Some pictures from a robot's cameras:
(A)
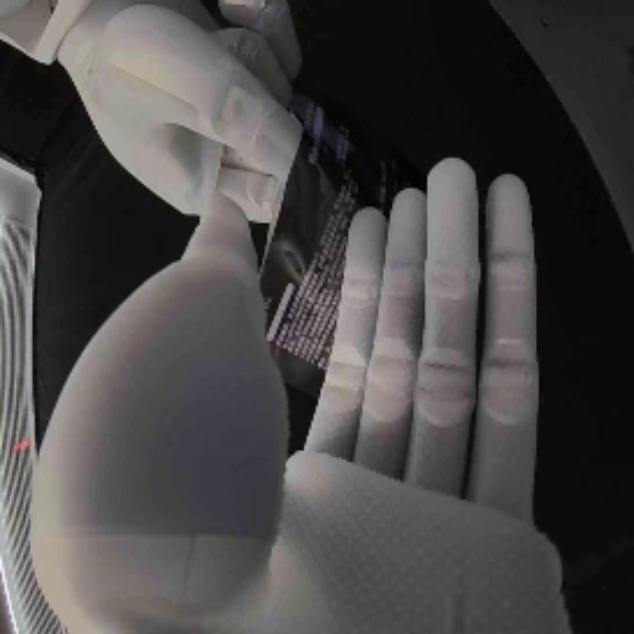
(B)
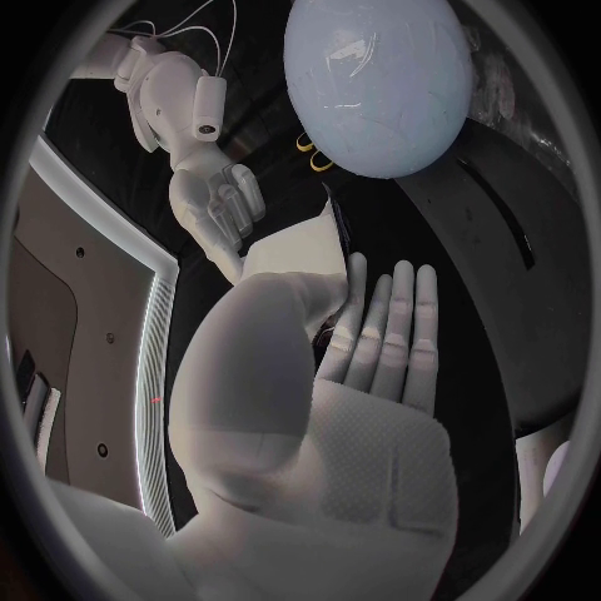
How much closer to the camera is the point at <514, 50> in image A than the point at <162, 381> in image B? 51.8 centimeters
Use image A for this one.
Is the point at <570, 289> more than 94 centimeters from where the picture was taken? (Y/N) N
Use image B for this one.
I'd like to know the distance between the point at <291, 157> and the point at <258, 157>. 22.2 centimeters
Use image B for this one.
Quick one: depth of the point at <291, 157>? 97.1 centimeters
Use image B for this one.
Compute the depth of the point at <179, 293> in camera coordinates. 124.4 centimeters
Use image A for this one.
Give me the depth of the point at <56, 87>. 86.0 centimeters
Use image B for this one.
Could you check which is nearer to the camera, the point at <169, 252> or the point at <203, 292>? the point at <203, 292>
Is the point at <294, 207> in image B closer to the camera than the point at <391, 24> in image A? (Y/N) N
